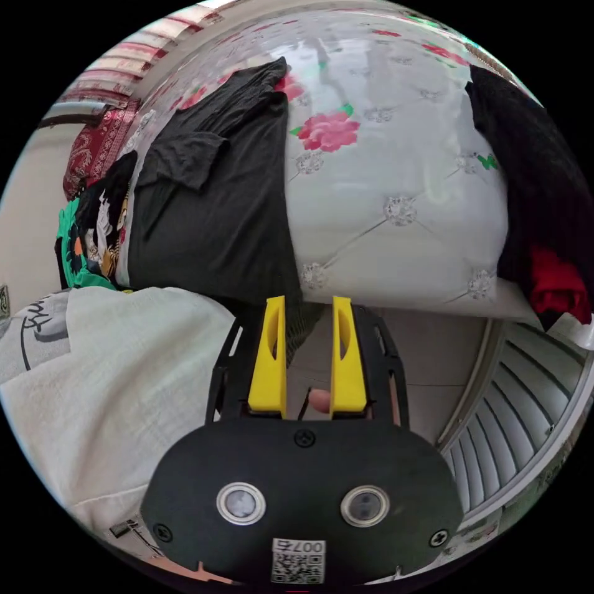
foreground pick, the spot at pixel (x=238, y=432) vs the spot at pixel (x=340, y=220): spot at pixel (x=238, y=432)
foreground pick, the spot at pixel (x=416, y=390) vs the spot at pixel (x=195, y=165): spot at pixel (x=195, y=165)
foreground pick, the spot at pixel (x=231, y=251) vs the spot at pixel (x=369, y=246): spot at pixel (x=369, y=246)
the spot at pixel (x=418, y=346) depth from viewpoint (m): 0.864
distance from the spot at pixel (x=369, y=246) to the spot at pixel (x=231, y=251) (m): 0.180
